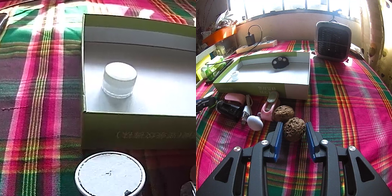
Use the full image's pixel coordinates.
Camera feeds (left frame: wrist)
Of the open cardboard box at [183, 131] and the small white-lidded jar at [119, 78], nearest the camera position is the open cardboard box.
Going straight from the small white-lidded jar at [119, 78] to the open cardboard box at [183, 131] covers 6.5 centimetres.
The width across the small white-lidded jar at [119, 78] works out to 2.5 centimetres.
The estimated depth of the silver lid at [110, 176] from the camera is 10.6 centimetres.
